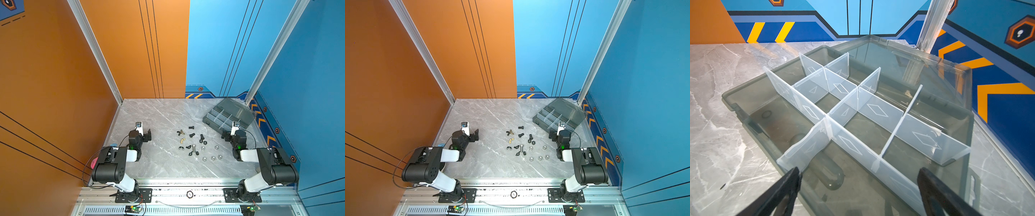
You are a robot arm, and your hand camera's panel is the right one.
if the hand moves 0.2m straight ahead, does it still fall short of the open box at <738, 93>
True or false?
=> false
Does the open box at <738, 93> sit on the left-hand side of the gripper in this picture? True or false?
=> true
